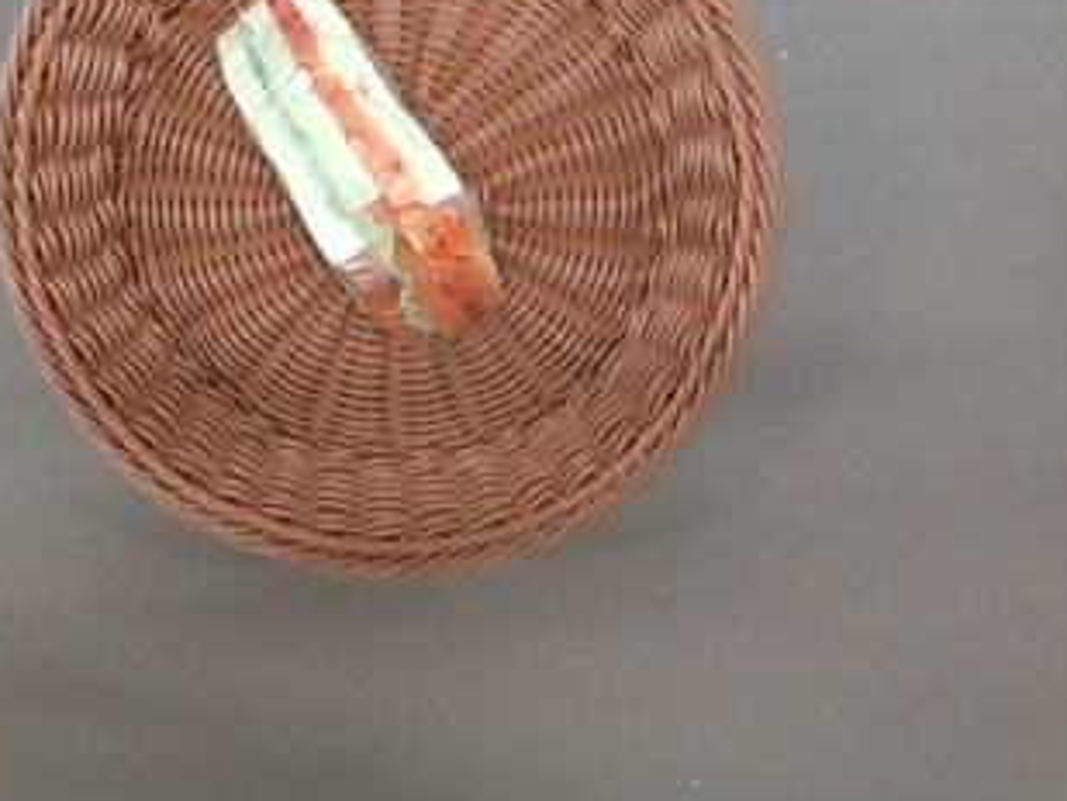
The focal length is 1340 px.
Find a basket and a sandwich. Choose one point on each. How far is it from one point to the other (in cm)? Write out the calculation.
Basket: at (150, 395), depth ≈ 53.7 cm
Sandwich: at (357, 153), depth ≈ 44.0 cm
Gap across the image ≈ 12.3 cm
Depth gap = 53.7 - 44.0 = 9.7 cm
Total distance = √(gap across the image² + depth gap²) = √(12.3² + 9.7²) = 15.7 cm
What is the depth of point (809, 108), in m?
0.55
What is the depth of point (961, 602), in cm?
60.5
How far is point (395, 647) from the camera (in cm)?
60.4
